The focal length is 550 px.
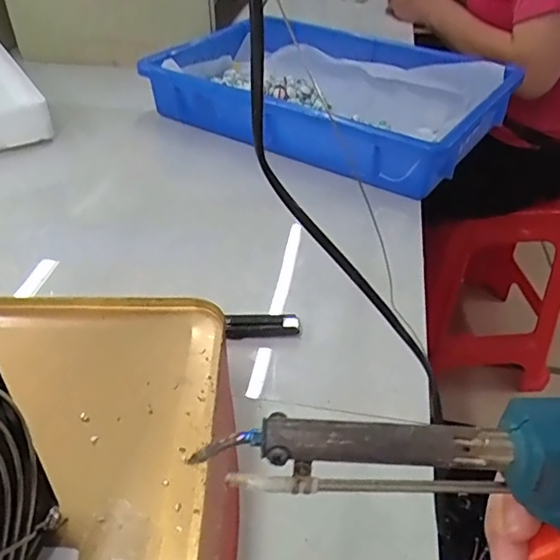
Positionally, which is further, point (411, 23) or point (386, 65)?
point (411, 23)

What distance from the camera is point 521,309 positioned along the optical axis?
1.507 metres

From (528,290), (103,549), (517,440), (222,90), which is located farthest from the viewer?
(528,290)

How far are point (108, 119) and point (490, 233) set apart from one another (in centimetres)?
78.1

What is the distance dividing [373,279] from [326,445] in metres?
0.377

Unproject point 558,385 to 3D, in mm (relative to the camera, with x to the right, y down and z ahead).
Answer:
(694, 264, 1359)

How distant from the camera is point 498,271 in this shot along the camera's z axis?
1477 millimetres

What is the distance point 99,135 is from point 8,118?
3.60 inches

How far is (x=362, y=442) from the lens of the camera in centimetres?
17.2

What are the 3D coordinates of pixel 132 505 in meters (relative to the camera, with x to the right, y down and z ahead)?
(-0.058, 0.089, 0.216)

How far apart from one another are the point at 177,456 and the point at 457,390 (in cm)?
118.8

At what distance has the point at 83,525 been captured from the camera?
20.9 centimetres

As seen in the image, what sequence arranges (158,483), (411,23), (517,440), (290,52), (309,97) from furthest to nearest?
(411,23) > (290,52) > (309,97) > (158,483) > (517,440)

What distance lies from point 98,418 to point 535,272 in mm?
1161

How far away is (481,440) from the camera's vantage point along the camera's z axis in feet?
0.573

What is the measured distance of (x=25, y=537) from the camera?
18.5 cm

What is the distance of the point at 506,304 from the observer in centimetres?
152.0

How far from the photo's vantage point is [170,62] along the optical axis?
60.1cm

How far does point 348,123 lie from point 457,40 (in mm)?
542

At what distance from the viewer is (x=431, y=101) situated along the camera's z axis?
2.158ft

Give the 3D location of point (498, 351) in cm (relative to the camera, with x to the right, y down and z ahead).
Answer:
(48.9, 16.0, 122.2)

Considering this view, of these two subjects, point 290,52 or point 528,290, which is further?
point 528,290

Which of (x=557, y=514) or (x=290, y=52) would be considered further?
(x=290, y=52)
